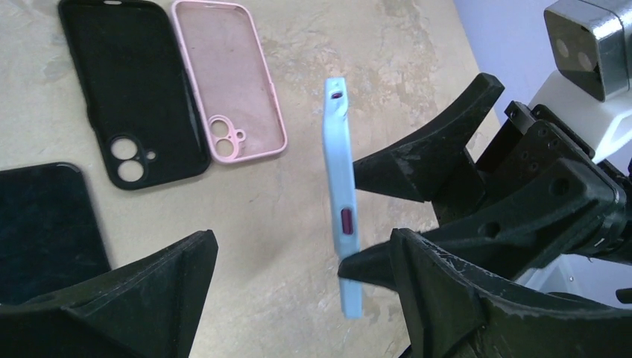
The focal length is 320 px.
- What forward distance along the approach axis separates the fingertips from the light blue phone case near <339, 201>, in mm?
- 15 millimetres from the fingertips.
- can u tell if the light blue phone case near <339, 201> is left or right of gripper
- Should be right.
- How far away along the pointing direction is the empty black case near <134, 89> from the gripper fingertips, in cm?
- 14.2 centimetres or so.
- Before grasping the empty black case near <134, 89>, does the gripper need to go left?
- Yes.
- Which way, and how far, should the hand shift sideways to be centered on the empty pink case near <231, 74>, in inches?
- About 3.0 inches left.
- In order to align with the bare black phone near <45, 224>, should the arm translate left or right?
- Going by the photo, left.
